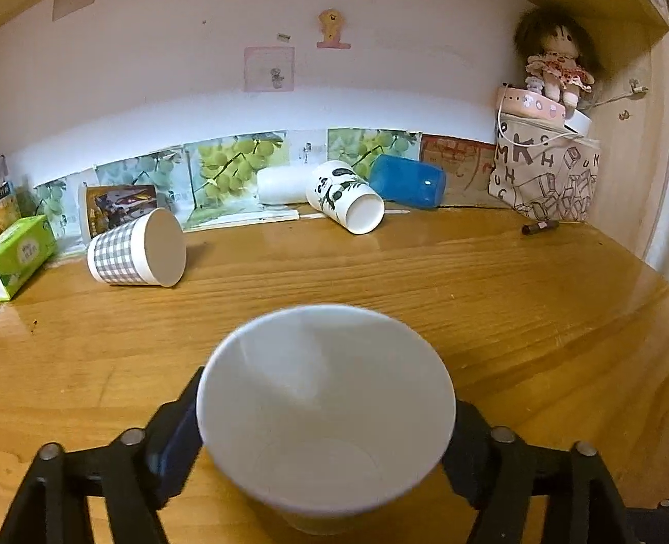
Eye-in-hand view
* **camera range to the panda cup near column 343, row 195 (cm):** 34.2
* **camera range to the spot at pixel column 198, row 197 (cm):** 44.4
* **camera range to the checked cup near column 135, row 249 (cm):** 22.5
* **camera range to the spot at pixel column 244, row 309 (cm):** 24.0
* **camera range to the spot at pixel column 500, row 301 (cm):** 25.6
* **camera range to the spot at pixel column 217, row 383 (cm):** 8.2
